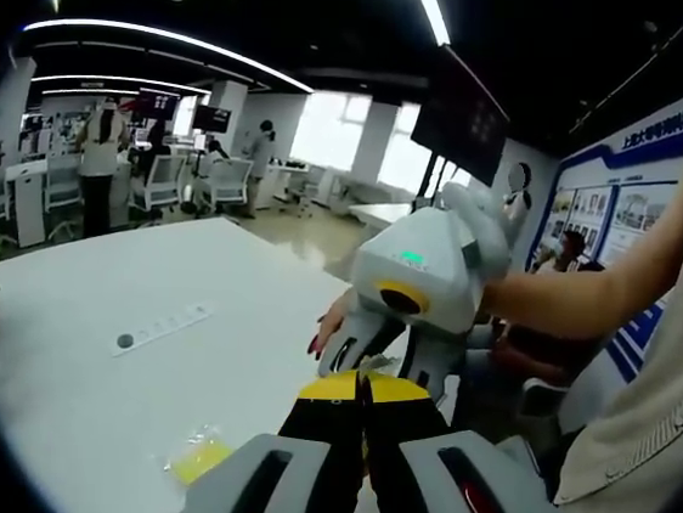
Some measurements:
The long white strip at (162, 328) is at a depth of 0.45 m.
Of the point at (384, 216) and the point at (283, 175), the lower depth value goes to the point at (384, 216).
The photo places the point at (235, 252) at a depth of 0.89 m.
